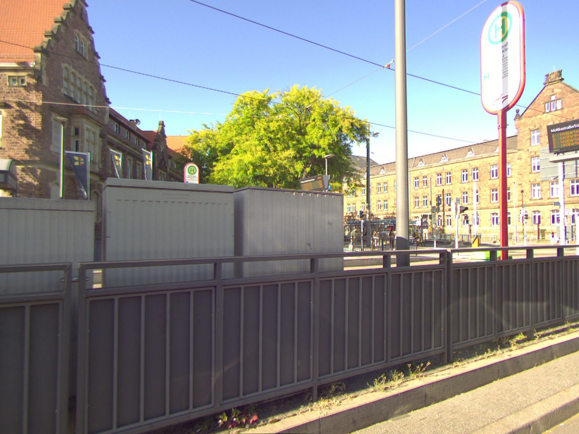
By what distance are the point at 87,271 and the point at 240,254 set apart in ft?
29.3

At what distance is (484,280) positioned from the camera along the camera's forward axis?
3.57 metres

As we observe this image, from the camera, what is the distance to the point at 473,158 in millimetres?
62647

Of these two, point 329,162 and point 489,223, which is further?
point 489,223

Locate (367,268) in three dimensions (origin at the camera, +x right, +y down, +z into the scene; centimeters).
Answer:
(287, 184, 1318)

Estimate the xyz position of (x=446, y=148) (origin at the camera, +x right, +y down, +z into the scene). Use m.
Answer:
(29.52, -12.30, 68.17)

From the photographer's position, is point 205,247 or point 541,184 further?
point 541,184

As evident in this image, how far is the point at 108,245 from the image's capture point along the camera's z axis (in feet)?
6.20

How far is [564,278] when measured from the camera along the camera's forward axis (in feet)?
14.5

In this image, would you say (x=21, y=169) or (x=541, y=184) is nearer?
(x=21, y=169)

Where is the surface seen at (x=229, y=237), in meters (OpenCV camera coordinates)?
(-0.39, 0.13, 2.28)

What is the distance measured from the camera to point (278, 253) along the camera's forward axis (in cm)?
241

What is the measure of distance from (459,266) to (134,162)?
44942mm

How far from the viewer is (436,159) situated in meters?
69.1

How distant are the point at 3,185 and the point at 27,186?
55.9 ft

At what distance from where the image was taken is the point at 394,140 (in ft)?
10.3

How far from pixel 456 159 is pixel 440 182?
15.8 feet

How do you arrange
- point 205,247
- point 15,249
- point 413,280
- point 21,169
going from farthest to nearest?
point 21,169 → point 413,280 → point 205,247 → point 15,249

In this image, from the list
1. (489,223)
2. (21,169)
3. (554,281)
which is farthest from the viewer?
(489,223)

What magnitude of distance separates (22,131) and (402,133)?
96.7 ft

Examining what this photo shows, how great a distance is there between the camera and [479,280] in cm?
349

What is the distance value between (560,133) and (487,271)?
6.13 metres

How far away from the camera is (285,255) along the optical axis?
237 cm
